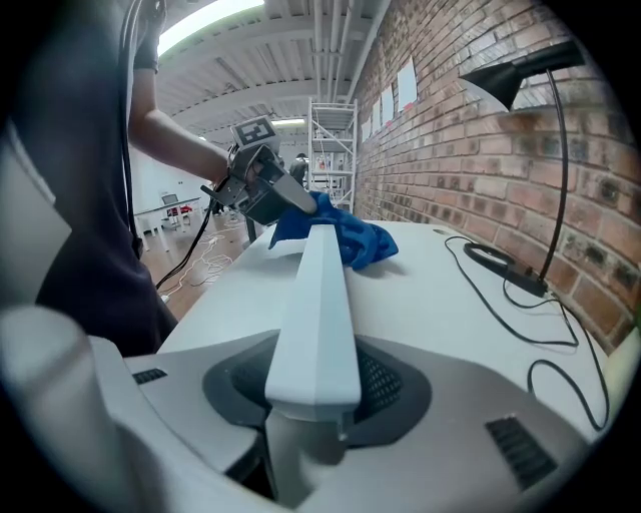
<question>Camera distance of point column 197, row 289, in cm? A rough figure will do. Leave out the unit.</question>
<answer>119</answer>
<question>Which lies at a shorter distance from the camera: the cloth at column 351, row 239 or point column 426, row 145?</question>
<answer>cloth at column 351, row 239</answer>
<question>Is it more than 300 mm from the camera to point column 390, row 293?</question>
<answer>Nope</answer>
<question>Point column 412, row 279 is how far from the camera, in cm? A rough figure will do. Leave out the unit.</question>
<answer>19</answer>
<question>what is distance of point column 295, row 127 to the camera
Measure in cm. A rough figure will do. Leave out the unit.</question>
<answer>333</answer>
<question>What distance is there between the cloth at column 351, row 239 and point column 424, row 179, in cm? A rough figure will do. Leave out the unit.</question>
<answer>65</answer>
